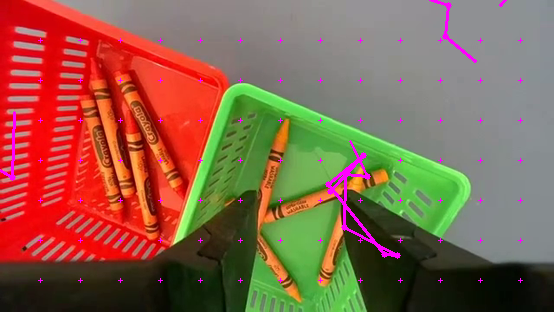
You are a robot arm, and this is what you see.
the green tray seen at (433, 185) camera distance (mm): 133
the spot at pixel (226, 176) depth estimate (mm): 162
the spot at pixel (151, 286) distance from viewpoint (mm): 35
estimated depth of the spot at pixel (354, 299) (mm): 165
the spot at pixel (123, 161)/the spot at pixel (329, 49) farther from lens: spot at pixel (123, 161)
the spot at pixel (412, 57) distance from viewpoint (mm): 157
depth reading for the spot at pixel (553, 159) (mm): 163
